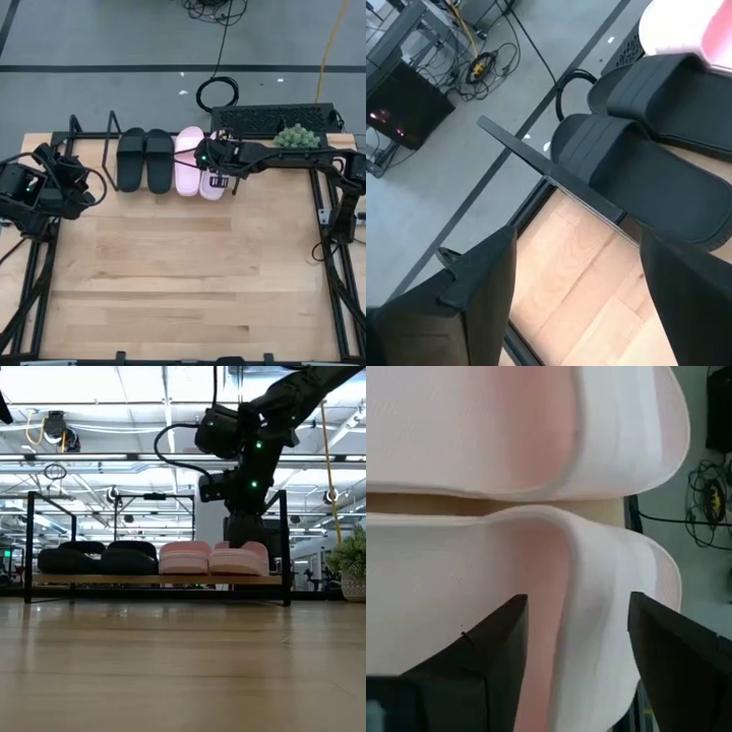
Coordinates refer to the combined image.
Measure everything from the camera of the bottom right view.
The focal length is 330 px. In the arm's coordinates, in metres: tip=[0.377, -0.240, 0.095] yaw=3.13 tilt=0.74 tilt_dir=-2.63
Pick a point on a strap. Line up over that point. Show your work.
Strap: pixel (610, 569)
Where the gripper would land: (577, 607)
Error right in the picture: about 0.014 m
Error up in the picture: about 0.011 m
Picture right, in the arm's axes = (cos(yaw), sin(yaw)) = (cos(3.13), sin(3.13)) = (-1.000, 0.012)
Picture up, in the arm's axes = (-sin(yaw), cos(yaw)) = (-0.012, -1.000)
Move = error right * picture right + error up * picture up = 0.014 * (-1.000, 0.012) + 0.011 * (-0.012, -1.000) = (-0.014, -0.011) m
Goal = tip + move = (0.377, -0.240) + (-0.014, -0.011) = (0.363, -0.251) m
Length of the move = sqrt((-0.014)^2 + (-0.011)^2) = 0.018 m
Already lined up (within 0.02 m)? 0.018 < 0.02, so yes
